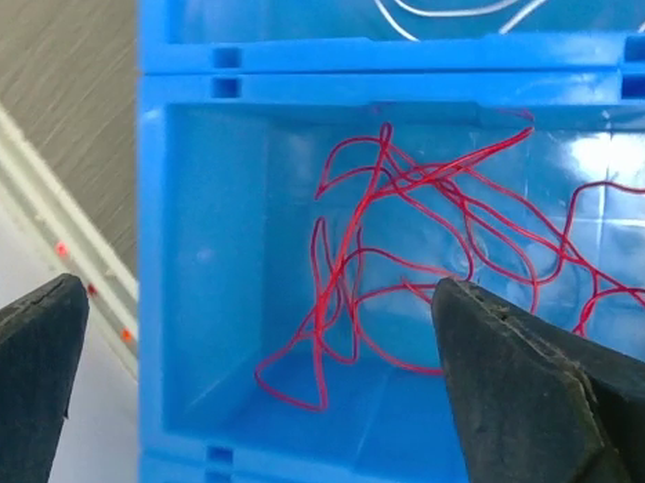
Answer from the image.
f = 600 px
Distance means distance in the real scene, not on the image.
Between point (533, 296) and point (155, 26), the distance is 21.4 cm.
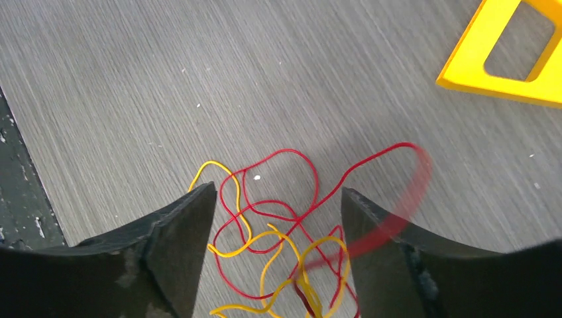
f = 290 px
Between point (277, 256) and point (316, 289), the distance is 4.0 cm.
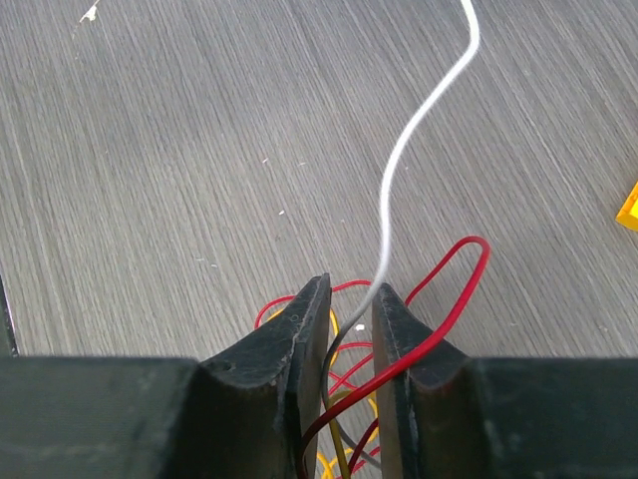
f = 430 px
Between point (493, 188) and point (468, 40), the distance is 9.8 cm.
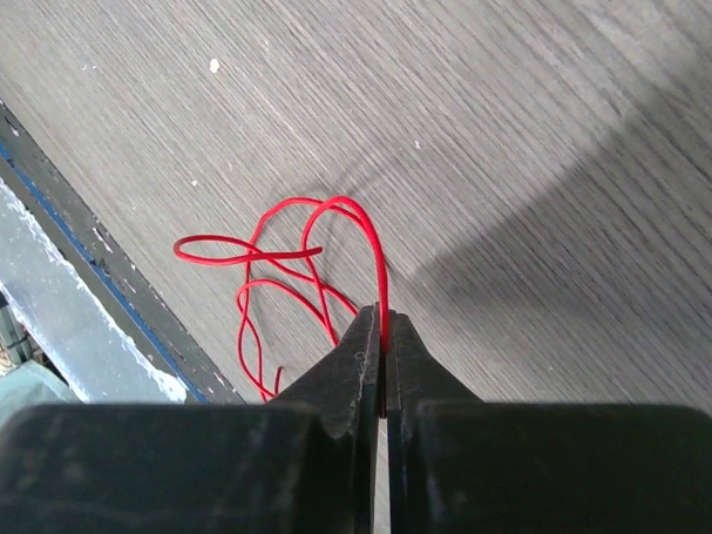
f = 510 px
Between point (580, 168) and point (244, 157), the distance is 12.1 cm.
